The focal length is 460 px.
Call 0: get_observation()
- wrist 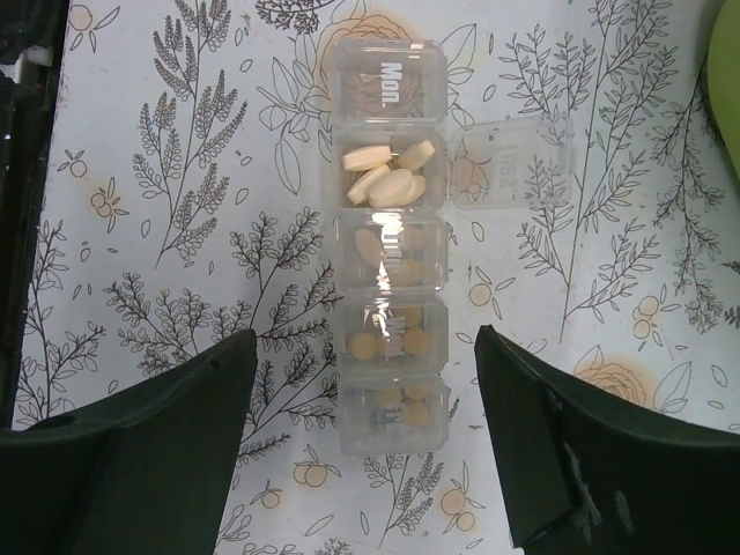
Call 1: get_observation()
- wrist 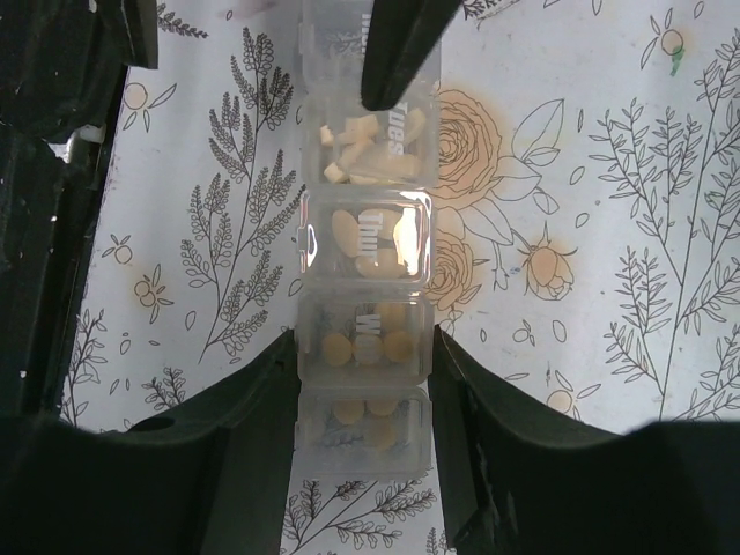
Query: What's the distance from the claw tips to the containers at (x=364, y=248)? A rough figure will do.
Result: around 0.03 m
